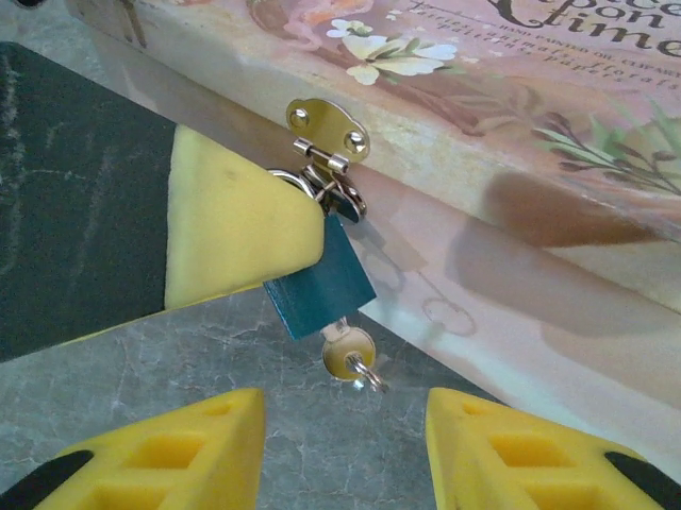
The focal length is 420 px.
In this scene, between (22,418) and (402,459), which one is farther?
(22,418)

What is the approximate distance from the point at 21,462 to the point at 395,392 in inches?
8.98

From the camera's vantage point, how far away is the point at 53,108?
75 millimetres

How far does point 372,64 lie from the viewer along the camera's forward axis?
0.097 m

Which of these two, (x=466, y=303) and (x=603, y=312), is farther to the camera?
(x=466, y=303)

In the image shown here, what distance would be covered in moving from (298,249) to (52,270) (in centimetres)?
4.7

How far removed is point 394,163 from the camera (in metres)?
0.093

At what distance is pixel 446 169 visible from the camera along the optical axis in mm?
85

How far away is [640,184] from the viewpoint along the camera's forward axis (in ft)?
0.232

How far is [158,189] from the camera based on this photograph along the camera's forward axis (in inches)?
3.09

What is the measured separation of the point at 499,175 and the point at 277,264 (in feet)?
0.161

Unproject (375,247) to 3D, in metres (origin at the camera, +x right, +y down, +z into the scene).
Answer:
(0.009, -0.001, 0.128)

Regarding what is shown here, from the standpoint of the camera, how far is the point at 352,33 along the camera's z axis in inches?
4.16

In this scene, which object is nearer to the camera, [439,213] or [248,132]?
[439,213]

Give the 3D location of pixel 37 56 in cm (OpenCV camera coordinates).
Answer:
(-5.6, -3.5, 7.5)

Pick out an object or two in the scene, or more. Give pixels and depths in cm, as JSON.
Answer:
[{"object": "box", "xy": [510, 64], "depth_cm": 9.6}, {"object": "padlock", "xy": [318, 285], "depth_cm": 10.3}, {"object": "key", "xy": [349, 352], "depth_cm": 11.6}]

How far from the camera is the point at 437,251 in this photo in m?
0.112

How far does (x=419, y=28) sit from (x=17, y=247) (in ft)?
0.337
